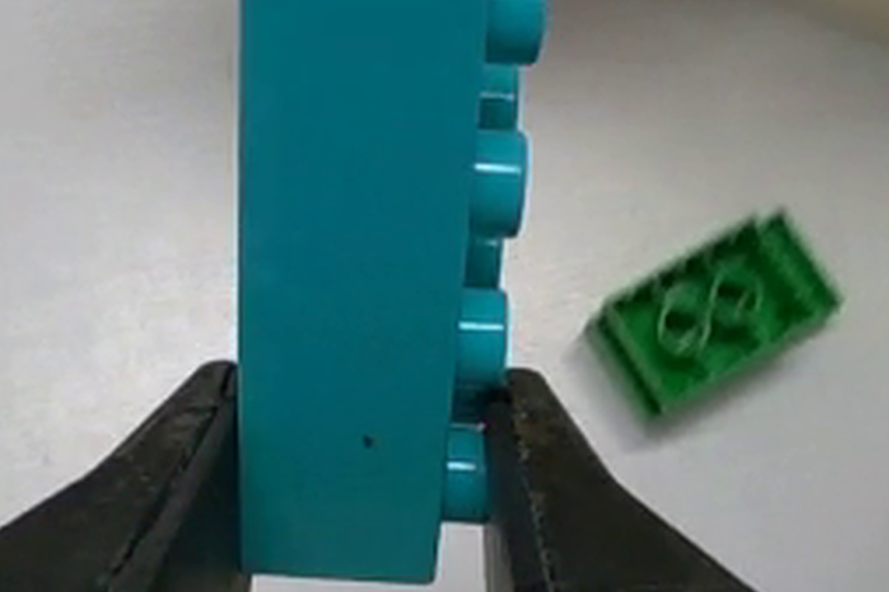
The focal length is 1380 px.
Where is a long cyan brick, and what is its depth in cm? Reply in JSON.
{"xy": [369, 197], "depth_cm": 11.6}
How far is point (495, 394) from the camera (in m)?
0.131
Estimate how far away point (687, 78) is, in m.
0.400
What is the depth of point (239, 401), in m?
0.127
